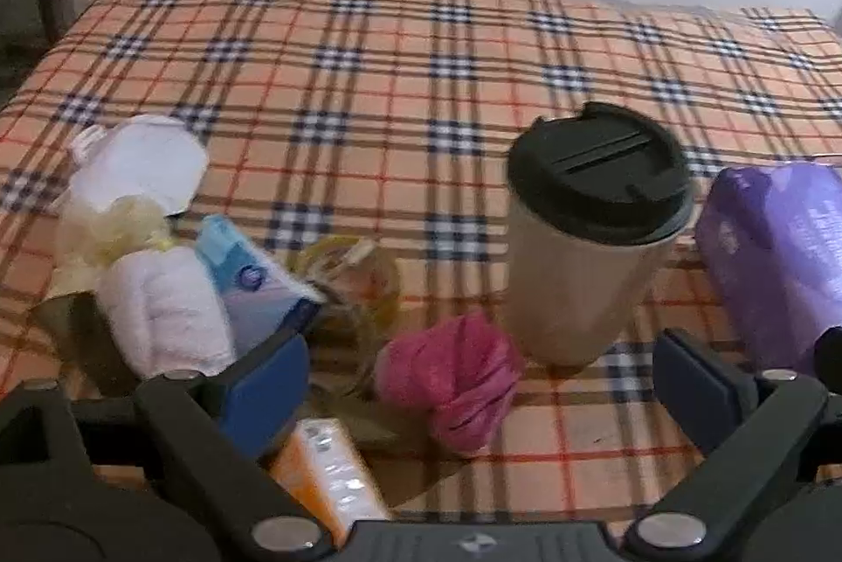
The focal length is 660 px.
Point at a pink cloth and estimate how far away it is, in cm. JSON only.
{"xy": [458, 368], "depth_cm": 25.5}
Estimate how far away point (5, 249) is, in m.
0.322
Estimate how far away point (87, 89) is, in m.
0.452
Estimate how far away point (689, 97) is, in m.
0.567
